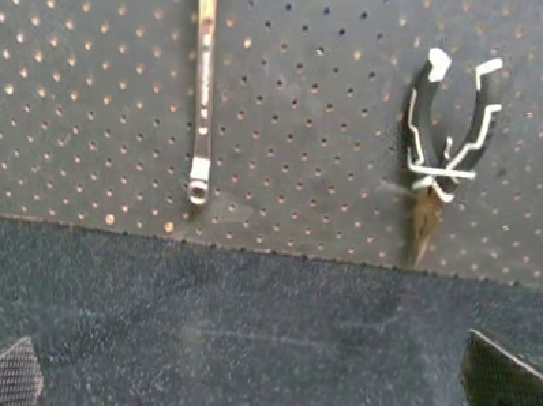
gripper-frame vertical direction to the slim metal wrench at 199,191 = down
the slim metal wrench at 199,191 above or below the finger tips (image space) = above
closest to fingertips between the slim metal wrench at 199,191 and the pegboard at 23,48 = slim metal wrench
